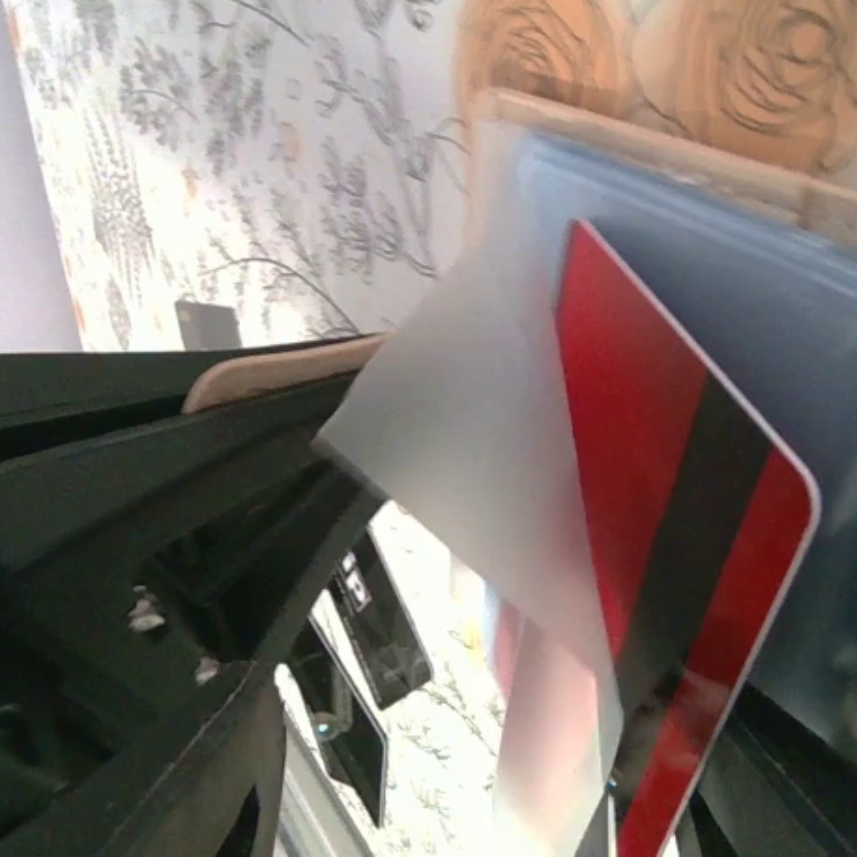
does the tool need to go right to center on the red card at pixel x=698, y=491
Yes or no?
yes
